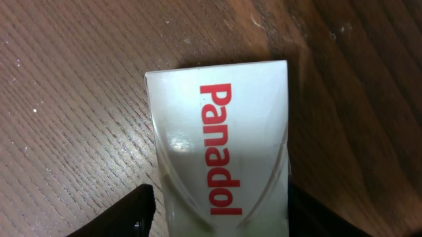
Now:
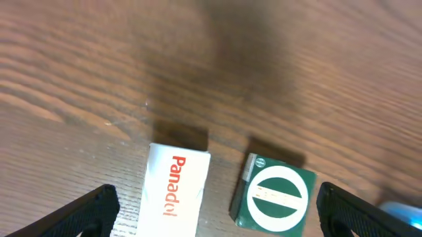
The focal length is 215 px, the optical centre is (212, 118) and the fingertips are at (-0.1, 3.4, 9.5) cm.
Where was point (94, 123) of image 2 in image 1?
[236, 7]
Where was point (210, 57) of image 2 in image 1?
out of view
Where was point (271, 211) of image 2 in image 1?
out of view
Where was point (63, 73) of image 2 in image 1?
out of view
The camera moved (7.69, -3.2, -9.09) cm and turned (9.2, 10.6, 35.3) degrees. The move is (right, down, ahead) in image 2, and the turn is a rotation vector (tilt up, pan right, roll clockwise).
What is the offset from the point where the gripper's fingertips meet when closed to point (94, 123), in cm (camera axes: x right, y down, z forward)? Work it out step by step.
Match in image 1: (236, 7)
Lens distortion: small
Corrected for the turn = (236, 7) rotated by (-9.2, -10.6, -35.3) degrees = (143, 62)
Shift in y = 62 - 123 = -61 px
Pixels from centre = 62 - 118 = -56 px
Depth = (focal length * move down - pixels from centre * move ahead) / shift = (215 * (-3.2) - (-56) * (-9.09)) / (-61) = (-688 - 509.04) / (-61) = -1197.04 / (-61) = 19.6 cm
Right of the camera = (x - centre x) * depth / focal length = (94 - 212) * 19.6 / 215 = -10.8 cm
Down from the camera = (y - centre y) * depth / focal length = (123 - 118) * 19.6 / 215 = 0.5 cm
From the fingertips = (right, down, depth) - fingertips = (-10.8, 0.5, 19.6) - (-0.1, 3.4, 9.5) = (-10.7, -2.9, 10.1) cm
Would the fingertips close on that exact spot? no
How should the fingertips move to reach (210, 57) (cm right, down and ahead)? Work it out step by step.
Match in image 1: out of view, so can't triangulate
Estimated depth ~ 21.4 cm
Right of the camera = (x - centre x) * depth / focal length = (210 - 212) * 21.4 / 215 = -0.2 cm
Down from the camera = (y - centre y) * depth / focal length = (57 - 118) * 21.4 / 215 = -6.1 cm
From the fingertips = (right, down, depth) - fingertips = (-0.2, -6.1, 21.4) - (-0.1, 3.4, 9.5) = (-0.1, -9.5, 11.9) cm
Would the fingertips close on that exact spot? no
